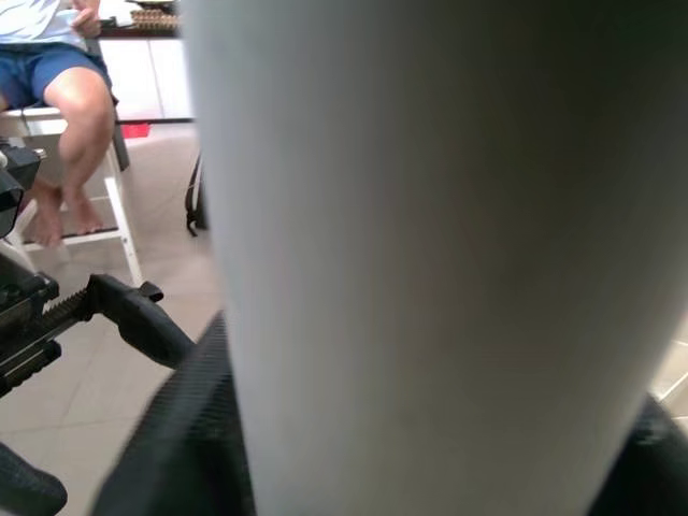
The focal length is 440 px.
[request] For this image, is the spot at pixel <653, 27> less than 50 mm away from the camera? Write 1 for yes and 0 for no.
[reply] 1
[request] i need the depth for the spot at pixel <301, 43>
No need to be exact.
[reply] 41 mm
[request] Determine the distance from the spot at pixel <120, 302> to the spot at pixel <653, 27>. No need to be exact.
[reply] 229 mm
